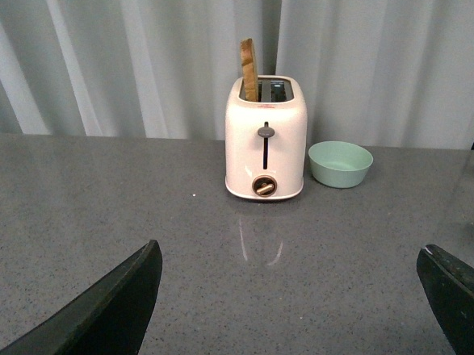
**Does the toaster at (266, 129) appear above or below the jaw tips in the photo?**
In the photo, the toaster at (266, 129) is above the jaw tips.

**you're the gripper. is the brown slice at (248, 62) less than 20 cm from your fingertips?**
no

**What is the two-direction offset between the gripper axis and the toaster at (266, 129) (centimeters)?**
Shift 0.4 cm right and 8.9 cm down.

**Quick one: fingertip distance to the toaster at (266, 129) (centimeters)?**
It's 36.7 cm.

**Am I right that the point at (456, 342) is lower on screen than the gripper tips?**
Yes.

